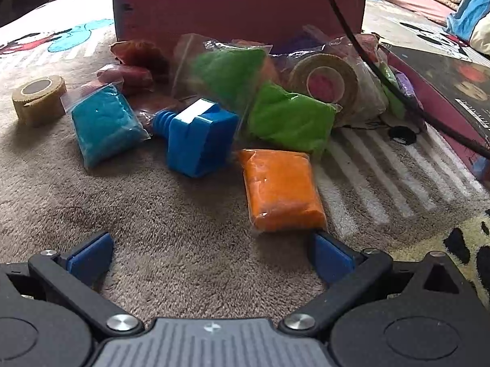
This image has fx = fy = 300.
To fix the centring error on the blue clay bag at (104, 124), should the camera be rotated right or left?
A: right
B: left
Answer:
B
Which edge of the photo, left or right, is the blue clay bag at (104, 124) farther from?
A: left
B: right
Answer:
B
